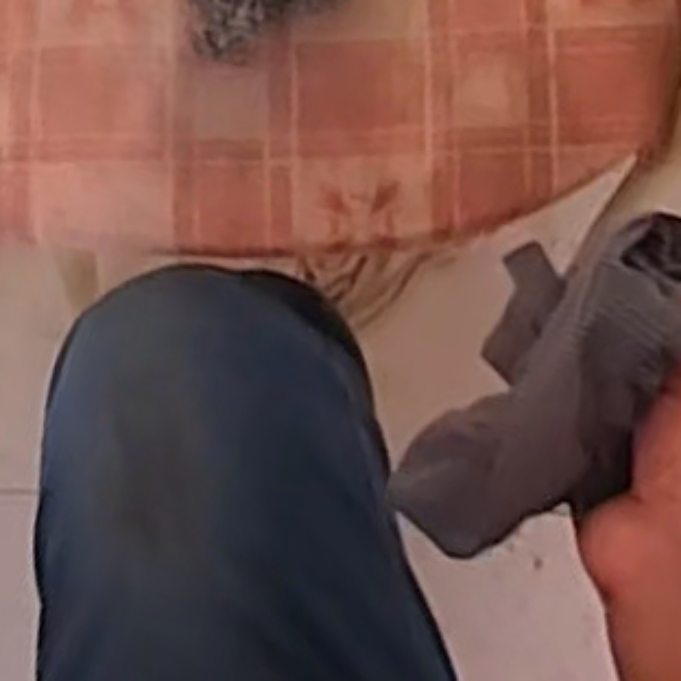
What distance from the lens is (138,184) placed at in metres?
0.610

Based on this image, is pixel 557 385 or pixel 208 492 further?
pixel 208 492

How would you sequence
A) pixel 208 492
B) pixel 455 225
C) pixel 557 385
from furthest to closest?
pixel 455 225, pixel 208 492, pixel 557 385

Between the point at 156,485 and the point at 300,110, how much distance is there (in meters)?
0.177

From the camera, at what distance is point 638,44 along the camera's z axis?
634 mm

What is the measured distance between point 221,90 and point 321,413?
147 millimetres

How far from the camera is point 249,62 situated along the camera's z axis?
61.7cm

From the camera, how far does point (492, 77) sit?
0.629 metres

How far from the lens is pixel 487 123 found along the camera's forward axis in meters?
0.625

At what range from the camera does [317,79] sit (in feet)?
2.041

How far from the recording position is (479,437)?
19.05 inches

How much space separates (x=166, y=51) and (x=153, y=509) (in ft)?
0.659

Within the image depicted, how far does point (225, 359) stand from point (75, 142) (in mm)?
117

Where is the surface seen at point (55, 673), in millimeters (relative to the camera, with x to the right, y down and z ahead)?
(-117, 136, 589)

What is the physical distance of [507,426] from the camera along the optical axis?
0.478 m

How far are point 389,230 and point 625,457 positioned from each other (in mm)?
182

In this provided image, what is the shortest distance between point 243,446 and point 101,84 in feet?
0.563

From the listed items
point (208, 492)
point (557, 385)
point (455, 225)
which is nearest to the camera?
point (557, 385)

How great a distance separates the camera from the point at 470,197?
627 millimetres

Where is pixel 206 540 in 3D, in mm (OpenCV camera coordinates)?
(-52, 76, 555)

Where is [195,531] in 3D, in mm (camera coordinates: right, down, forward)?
(-56, 73, 556)
